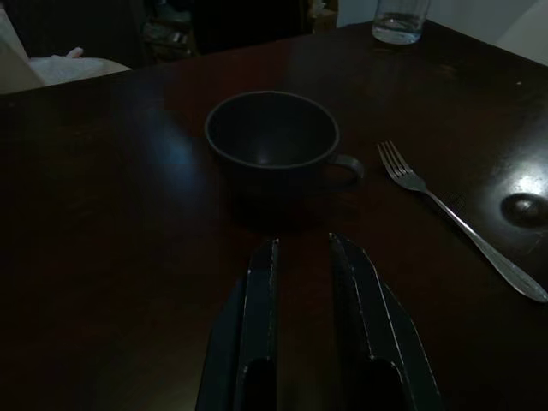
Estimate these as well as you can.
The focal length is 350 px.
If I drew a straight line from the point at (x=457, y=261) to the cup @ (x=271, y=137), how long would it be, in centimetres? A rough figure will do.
~17cm
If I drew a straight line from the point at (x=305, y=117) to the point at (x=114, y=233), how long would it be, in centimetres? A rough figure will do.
~17cm
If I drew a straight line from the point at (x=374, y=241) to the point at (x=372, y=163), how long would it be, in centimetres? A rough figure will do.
~9cm
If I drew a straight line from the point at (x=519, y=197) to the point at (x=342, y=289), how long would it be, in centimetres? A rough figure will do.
~28cm
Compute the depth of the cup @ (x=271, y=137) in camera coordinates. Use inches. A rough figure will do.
~11in
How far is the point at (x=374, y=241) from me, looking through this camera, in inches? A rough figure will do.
~10in
